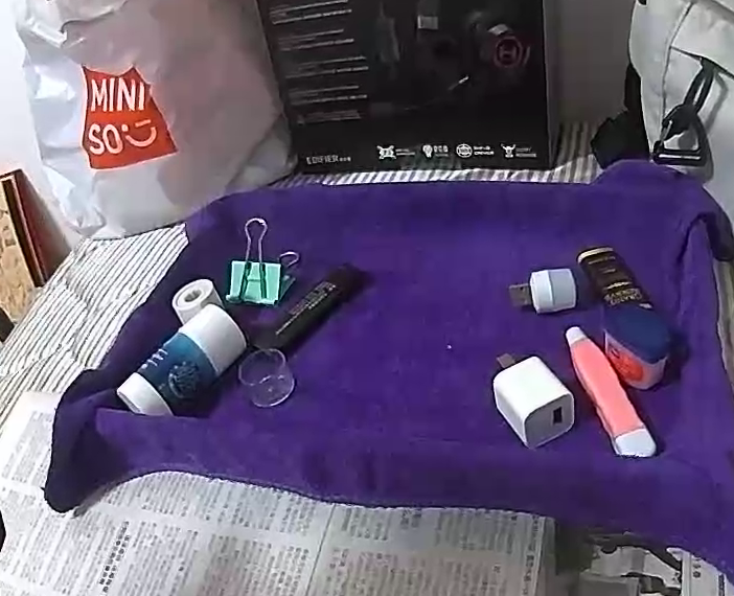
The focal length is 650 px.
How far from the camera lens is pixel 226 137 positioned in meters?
0.499

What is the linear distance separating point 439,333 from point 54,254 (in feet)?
2.417

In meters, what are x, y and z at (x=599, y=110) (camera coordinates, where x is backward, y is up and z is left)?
(-0.515, 0.168, -0.189)

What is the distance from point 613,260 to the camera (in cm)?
35.1

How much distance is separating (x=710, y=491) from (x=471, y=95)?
0.337m

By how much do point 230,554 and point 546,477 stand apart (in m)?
0.154

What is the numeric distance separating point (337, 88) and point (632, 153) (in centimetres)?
23.1

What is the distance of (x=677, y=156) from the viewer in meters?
0.331

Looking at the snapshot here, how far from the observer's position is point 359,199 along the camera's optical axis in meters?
0.434

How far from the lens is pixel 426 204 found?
1.367 ft

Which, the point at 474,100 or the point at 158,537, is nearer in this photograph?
the point at 158,537

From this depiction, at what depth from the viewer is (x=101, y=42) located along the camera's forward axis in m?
0.396

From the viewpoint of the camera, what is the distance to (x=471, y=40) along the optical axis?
42.4cm

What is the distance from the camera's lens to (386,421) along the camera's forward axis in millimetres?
313

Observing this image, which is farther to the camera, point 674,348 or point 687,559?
point 674,348

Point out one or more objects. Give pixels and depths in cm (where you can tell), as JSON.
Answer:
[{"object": "pink tube", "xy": [609, 393], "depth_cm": 27.6}, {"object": "purple towel", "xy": [416, 362], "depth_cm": 33.9}, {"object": "clear cap", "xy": [269, 379]}, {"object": "green binder clip", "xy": [255, 277], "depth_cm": 41.4}, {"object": "white-and-blue bottle", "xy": [184, 362], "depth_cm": 34.3}, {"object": "white charger", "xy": [532, 402], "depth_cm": 26.7}]

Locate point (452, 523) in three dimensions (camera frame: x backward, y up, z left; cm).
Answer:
(-26.5, -9.8, -3.5)

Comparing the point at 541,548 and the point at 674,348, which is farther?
the point at 674,348
